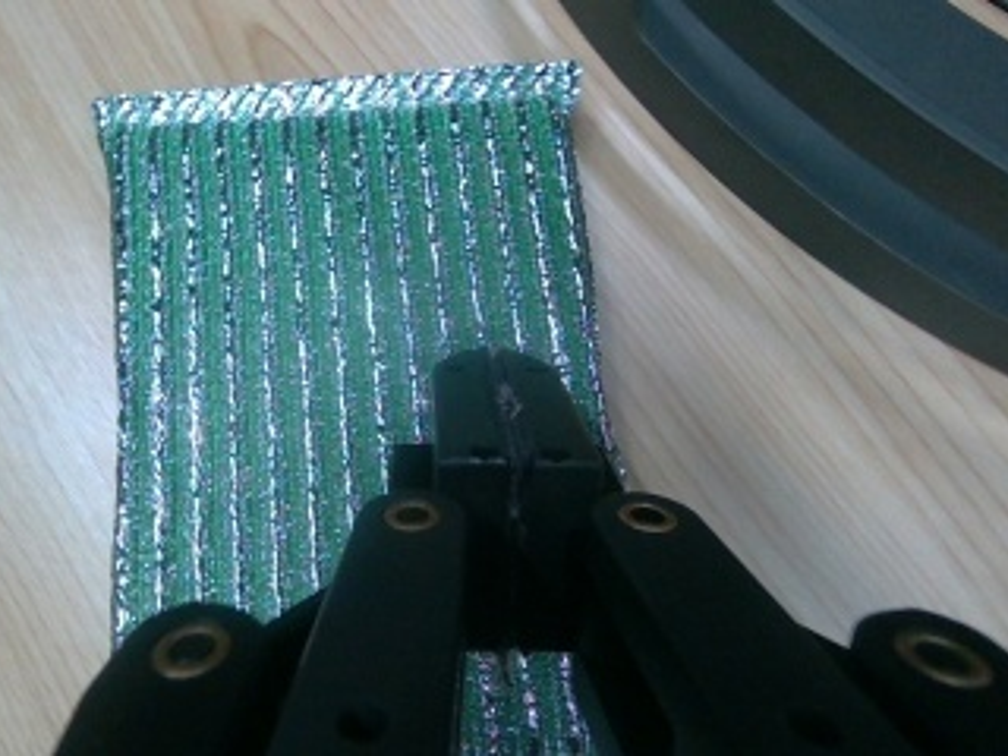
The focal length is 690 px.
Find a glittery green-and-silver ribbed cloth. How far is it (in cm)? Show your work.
Position in the image: (351, 225)
Opposite edges: (122, 366), (593, 329)
Span in the image = √((593 - 122)² + (366 - 329)²) = 472 px
Real span ≈ 9.0 cm
Depth = focal length × real span / span in the image = 690 × 9.0 / 472 = 13.2 cm
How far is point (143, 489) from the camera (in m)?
0.123
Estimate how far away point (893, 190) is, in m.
0.111
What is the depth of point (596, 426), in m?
0.126
